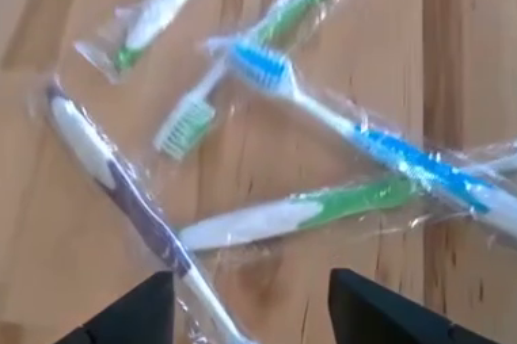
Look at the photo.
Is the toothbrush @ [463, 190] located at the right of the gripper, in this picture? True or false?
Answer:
True
